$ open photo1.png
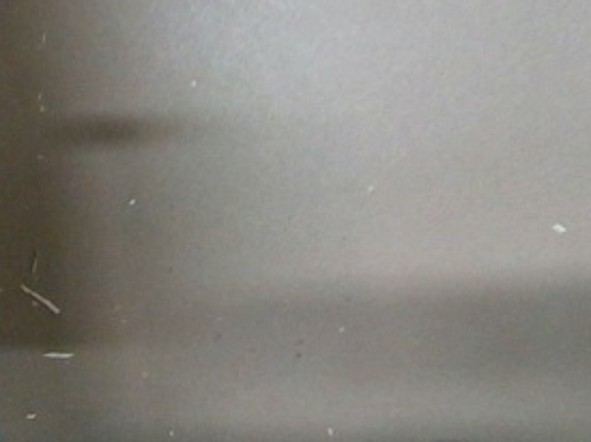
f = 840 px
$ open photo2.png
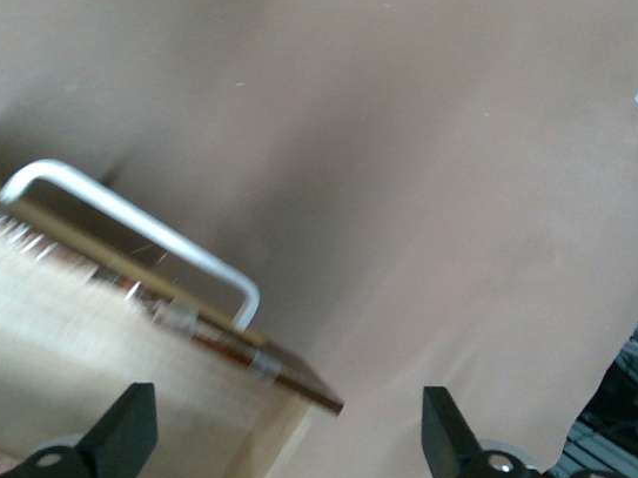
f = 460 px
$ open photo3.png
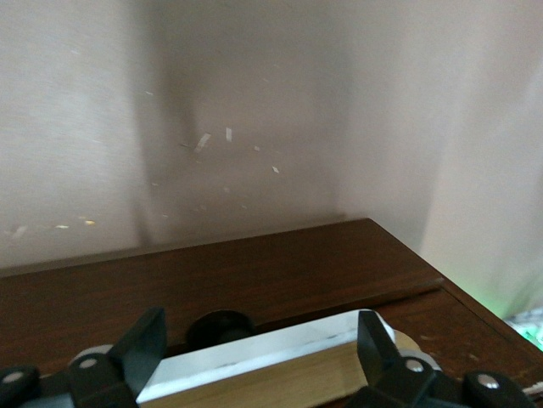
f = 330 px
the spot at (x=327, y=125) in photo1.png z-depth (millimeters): 279
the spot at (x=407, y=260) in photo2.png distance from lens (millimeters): 533
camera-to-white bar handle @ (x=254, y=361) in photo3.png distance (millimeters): 143
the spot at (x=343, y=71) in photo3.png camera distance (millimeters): 262
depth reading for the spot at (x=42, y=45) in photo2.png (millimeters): 367
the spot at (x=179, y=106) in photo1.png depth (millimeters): 281
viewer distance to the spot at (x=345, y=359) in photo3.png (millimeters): 154
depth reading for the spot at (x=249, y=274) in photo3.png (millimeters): 237
